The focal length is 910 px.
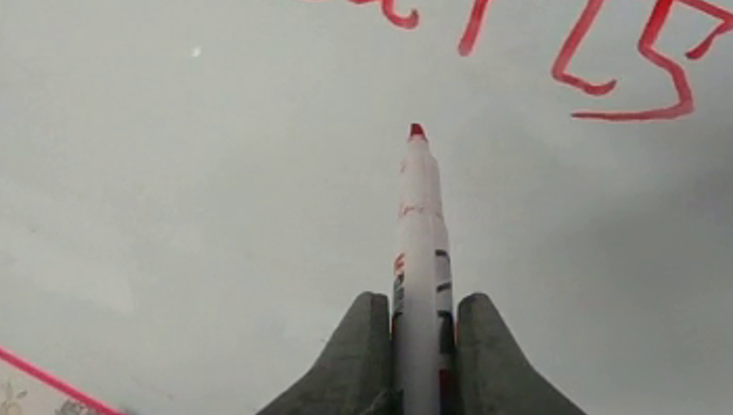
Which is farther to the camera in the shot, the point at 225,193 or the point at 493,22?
the point at 225,193

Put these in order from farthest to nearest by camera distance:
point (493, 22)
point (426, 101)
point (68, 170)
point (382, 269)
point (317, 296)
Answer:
1. point (68, 170)
2. point (317, 296)
3. point (382, 269)
4. point (426, 101)
5. point (493, 22)

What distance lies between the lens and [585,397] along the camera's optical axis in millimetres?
260

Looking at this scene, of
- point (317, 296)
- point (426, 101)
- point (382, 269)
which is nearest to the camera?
point (426, 101)

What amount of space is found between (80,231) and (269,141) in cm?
10.3

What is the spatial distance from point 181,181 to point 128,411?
0.136 m

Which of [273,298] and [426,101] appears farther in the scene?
[273,298]

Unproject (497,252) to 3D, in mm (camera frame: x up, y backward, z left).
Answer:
(-12, -246, -36)

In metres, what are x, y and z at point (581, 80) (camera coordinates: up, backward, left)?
(0.030, -0.210, -0.051)

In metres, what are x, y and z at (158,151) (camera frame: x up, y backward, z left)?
(0.017, -0.287, 0.064)

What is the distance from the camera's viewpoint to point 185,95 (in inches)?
10.58

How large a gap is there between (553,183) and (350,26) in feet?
0.214

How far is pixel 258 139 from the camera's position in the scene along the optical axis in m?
0.265

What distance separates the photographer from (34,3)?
27.6 cm

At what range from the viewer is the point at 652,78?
0.201 m

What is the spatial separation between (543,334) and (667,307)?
0.038 metres

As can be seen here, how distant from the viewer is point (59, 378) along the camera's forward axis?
0.392m

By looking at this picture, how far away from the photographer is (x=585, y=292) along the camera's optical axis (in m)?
0.240

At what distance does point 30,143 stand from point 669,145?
0.214 metres

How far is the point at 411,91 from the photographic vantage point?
0.234m

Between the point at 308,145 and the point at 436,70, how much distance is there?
4.9 centimetres

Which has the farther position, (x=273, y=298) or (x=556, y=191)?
(x=273, y=298)

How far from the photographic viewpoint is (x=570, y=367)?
257mm
